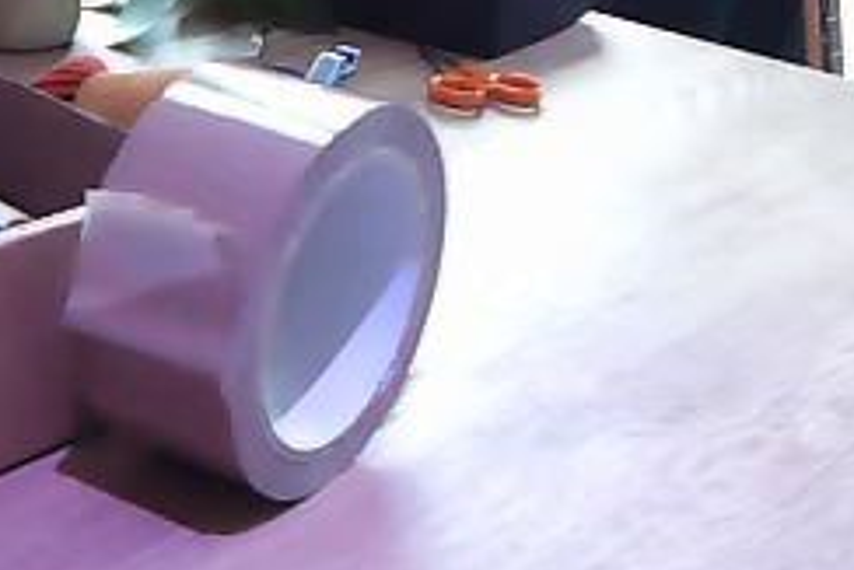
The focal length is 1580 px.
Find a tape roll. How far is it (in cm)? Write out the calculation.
Position in the image: (260, 253)
Endpoints: (204, 461), (303, 86)
Span in the image = sqrt((303 - 204)^2 + (461 - 86)^2) = 388 px
True span: about 9.5 cm
Depth = focal length * true span / span in the image = 1580 * 9.5 / 388 = 38.7 cm
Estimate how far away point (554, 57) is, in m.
0.81
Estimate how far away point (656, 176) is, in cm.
66.6
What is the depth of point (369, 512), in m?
0.42
